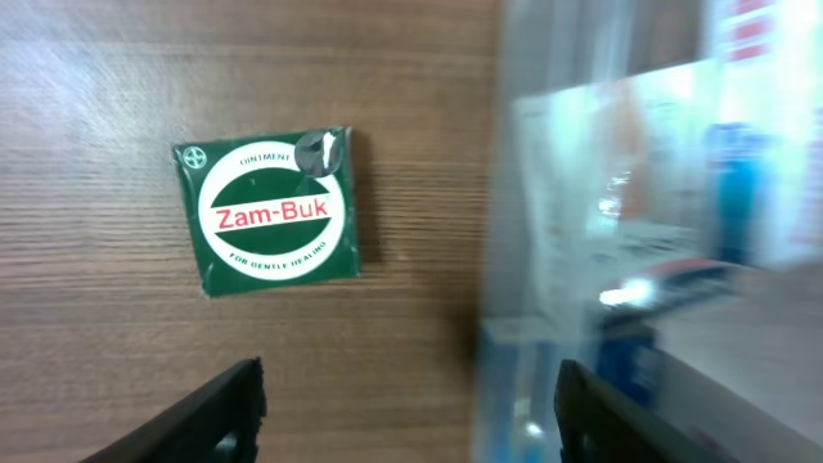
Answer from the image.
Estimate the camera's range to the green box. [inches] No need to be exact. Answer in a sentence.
The depth is 6 inches.
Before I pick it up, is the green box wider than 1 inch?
yep
